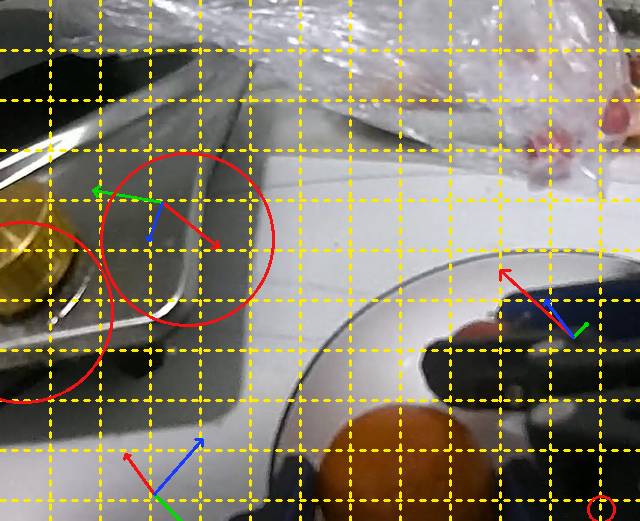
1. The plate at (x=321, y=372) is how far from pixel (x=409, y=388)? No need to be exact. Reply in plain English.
My estimate is 3cm.
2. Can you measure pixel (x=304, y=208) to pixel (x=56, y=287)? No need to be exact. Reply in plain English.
Straight line: 18cm.
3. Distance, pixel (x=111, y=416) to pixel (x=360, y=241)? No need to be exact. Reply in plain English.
~15cm
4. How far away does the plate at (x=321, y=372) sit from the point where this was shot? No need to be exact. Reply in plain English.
15cm, roughly.
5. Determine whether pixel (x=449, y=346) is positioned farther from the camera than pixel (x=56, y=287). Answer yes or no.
No.
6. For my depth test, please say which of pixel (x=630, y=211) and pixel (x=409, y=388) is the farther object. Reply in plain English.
Farther: pixel (x=630, y=211)
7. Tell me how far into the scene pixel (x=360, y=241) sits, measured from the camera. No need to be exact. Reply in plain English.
Depth: 27cm.
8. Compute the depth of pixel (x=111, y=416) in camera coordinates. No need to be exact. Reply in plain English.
Pixel (x=111, y=416) sits about 19cm away.
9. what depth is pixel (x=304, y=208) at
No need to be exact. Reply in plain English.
Pixel (x=304, y=208) sits about 31cm away.
